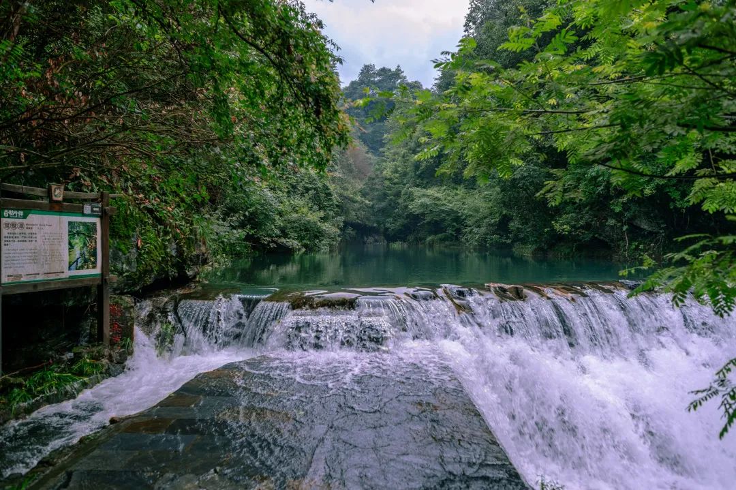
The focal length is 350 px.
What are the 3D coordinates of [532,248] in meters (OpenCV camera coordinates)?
(10.29, 0.21, 21.98)

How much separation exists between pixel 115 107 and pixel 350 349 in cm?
513

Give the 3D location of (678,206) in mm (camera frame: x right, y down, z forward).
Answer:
(11964, -1497, 13555)

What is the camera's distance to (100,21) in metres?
4.52

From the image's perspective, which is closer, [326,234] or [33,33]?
[33,33]

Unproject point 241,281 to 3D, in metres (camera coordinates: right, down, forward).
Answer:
(-4.22, 1.23, 11.74)

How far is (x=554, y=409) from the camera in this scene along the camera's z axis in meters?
4.56

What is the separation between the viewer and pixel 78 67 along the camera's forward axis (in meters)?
4.64

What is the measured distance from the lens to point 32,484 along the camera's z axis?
8.57ft

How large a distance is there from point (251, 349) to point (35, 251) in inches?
142

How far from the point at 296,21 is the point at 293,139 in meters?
1.34

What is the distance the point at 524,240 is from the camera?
77.2 ft

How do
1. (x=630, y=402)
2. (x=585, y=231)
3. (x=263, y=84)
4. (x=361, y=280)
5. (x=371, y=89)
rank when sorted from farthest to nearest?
1. (x=585, y=231)
2. (x=361, y=280)
3. (x=630, y=402)
4. (x=263, y=84)
5. (x=371, y=89)

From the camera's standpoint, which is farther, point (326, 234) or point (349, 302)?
point (326, 234)

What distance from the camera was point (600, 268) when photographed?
15.2m

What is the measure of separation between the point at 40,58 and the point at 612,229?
2079 cm

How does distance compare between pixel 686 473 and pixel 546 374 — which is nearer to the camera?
pixel 686 473

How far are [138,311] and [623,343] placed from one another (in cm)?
1025

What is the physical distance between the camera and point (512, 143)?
7.42 feet

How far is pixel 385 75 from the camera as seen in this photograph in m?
63.4

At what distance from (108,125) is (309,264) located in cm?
1417

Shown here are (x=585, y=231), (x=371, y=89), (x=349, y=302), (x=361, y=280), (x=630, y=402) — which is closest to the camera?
(x=371, y=89)

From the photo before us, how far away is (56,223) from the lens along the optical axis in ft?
14.7
